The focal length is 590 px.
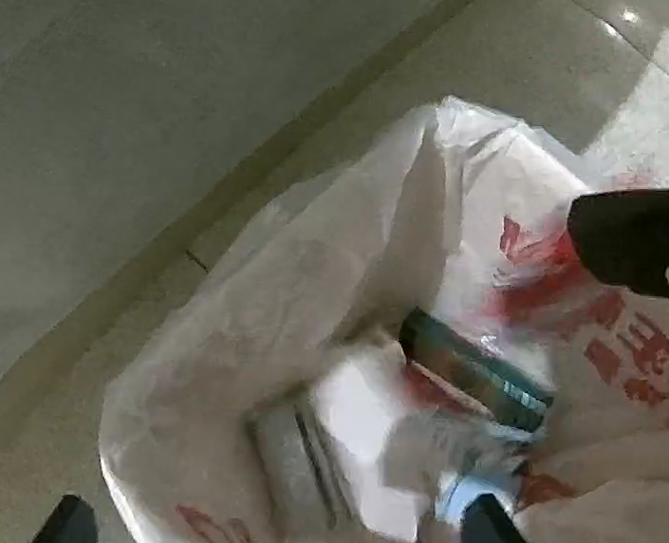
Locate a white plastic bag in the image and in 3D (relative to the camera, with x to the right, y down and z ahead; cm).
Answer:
(285, 301), at (-2.1, 1.3, 24.6)

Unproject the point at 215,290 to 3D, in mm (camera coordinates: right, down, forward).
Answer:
(-44, 7, 212)

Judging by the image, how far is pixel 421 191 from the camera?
0.868ft

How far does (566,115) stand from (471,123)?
0.329 m

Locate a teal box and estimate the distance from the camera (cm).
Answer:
[474,367], 36.4 cm

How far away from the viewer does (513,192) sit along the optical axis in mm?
257

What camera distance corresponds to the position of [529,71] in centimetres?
52.3

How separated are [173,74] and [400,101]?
1.162 feet

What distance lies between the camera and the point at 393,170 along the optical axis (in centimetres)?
23.3

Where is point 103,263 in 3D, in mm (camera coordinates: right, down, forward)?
(-94, -5, 227)

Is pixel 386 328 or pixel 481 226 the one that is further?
pixel 386 328

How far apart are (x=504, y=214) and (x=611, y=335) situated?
82 mm

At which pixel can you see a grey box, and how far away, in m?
(299, 481), 0.345 m

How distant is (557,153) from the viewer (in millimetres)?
235

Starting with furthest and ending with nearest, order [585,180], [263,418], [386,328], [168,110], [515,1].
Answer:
[515,1] → [386,328] → [263,418] → [585,180] → [168,110]

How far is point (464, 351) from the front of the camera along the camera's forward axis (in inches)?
14.54

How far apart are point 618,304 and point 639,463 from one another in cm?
8.0

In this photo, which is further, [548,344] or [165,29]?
[548,344]

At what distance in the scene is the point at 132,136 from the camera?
0.185 m

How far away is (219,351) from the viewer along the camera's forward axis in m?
0.232

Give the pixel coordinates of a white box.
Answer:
(361, 434)
